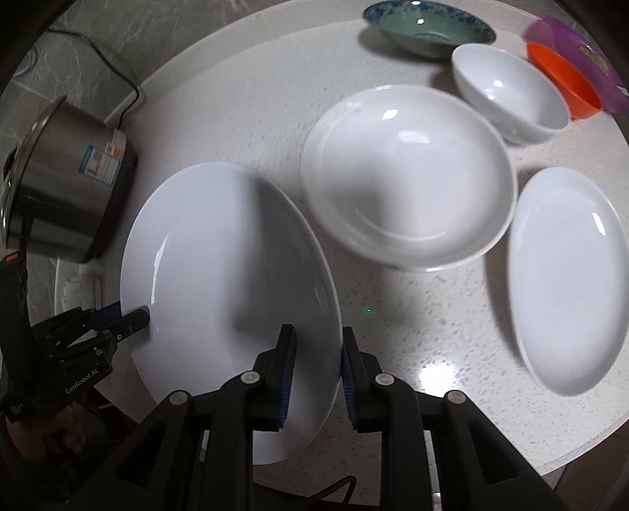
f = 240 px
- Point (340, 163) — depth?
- 17.9 cm.
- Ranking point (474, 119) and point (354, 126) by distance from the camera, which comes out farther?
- Point (354, 126).
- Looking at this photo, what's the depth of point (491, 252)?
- 13.9 cm.
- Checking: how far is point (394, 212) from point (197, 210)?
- 14.1 cm.
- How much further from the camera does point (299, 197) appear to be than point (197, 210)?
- 3.2 cm.
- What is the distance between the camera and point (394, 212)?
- 16.3 cm.
